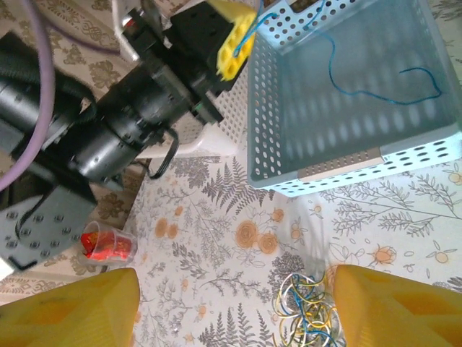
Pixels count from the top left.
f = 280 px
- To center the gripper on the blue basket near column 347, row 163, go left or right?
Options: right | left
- right
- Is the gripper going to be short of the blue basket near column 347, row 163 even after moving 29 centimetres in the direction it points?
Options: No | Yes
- No
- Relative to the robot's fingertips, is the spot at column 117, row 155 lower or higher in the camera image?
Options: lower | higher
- higher
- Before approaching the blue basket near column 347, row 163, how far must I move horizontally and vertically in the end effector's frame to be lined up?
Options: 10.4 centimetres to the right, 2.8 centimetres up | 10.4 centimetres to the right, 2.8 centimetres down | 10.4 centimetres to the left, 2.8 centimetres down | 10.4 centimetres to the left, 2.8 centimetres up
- 10.4 centimetres to the right, 2.8 centimetres down
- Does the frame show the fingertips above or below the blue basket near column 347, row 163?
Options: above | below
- below
